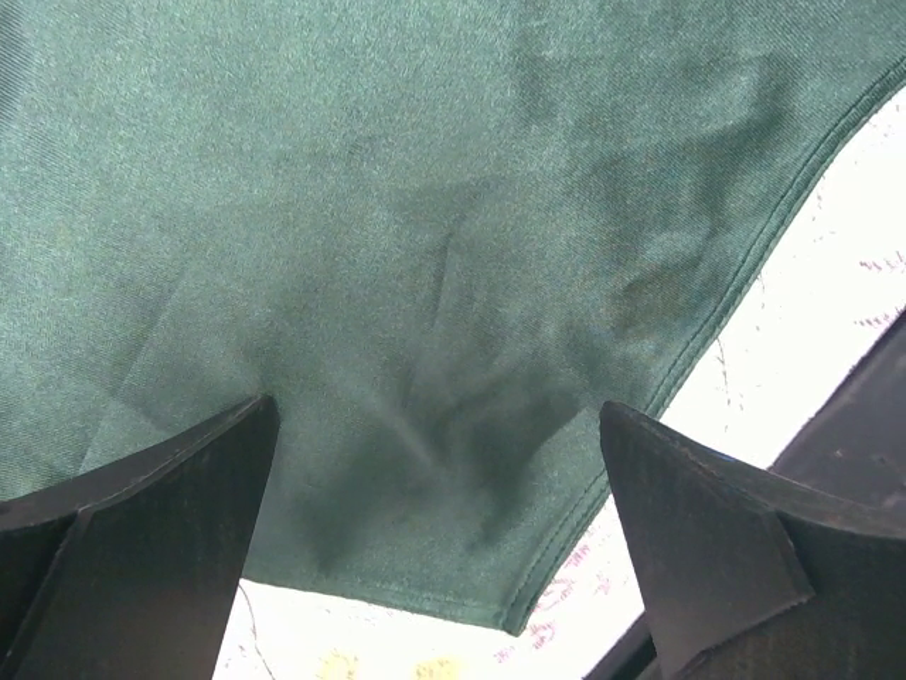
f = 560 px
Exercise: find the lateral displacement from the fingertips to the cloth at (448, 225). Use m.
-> Right 0.003 m
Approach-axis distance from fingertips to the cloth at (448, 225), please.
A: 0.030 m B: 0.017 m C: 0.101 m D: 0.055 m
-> A: 0.030 m
